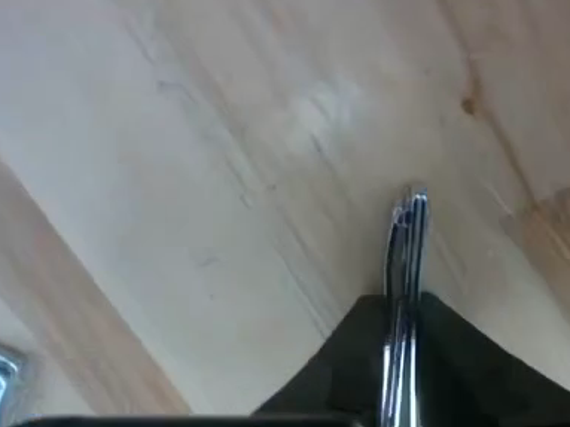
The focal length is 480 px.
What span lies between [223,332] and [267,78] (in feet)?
0.188

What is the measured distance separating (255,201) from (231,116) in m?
0.017

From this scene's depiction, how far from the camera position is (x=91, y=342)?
4.86 inches

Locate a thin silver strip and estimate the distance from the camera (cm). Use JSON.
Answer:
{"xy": [402, 259], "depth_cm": 9.5}

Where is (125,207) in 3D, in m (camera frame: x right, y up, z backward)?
(-0.033, 0.001, -0.109)

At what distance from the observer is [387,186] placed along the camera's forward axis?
92 mm

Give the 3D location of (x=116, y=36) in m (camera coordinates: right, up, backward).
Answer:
(-0.031, 0.033, -0.098)

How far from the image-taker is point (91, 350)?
0.124m

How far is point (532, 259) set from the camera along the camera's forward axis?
0.290ft

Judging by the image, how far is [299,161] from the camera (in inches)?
3.76

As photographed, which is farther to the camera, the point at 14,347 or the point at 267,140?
the point at 14,347

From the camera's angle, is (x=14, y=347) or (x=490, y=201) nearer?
(x=490, y=201)

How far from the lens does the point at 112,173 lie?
0.352ft

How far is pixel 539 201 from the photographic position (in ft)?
0.279

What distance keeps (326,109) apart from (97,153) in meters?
0.049

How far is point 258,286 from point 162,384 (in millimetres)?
39

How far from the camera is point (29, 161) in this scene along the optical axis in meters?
0.112
